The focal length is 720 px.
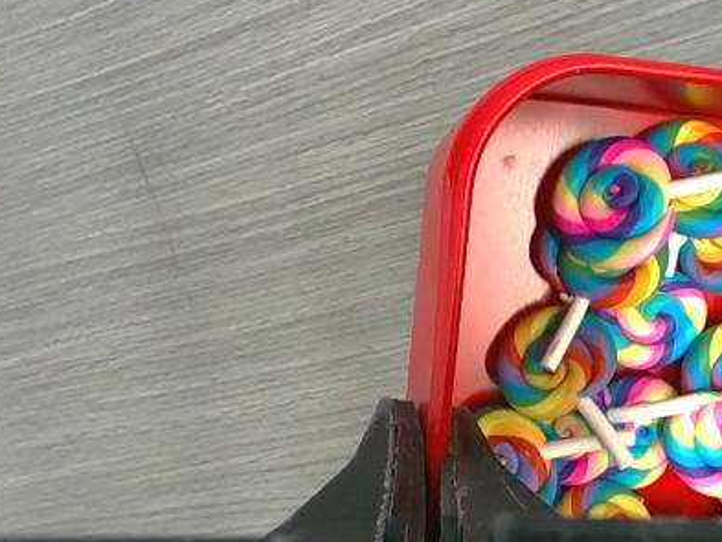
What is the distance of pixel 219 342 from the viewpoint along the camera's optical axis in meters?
0.268

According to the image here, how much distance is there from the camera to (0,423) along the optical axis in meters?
0.303

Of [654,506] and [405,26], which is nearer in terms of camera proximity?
[654,506]

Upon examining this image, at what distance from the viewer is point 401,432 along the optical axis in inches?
4.76

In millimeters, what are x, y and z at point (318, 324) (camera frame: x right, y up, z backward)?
(-14, -19, -253)

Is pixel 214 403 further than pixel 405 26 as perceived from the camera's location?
Yes

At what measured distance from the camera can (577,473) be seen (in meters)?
0.153

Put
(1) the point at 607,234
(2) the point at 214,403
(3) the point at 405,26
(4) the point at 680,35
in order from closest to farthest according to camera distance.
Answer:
(1) the point at 607,234 < (4) the point at 680,35 < (3) the point at 405,26 < (2) the point at 214,403

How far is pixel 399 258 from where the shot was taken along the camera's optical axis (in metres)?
0.243

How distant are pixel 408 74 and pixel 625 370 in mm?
131

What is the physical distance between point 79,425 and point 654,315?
8.92 inches

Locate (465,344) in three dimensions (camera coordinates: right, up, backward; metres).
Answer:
(0.023, -0.016, -0.159)

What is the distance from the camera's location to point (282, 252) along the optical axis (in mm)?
260

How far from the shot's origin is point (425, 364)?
0.123 m

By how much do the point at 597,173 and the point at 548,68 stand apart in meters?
0.034

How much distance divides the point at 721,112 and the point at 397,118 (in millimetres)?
116

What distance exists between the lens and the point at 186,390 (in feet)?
0.893

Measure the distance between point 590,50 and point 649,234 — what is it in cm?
9.9

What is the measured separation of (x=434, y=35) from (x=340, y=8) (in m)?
0.035

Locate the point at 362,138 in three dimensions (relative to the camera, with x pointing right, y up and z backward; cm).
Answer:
(0.1, 4.4, -25.0)

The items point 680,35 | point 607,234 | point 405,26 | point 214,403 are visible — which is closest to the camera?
point 607,234

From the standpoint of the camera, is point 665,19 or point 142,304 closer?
point 665,19

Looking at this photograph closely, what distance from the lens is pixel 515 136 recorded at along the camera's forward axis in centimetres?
15.6
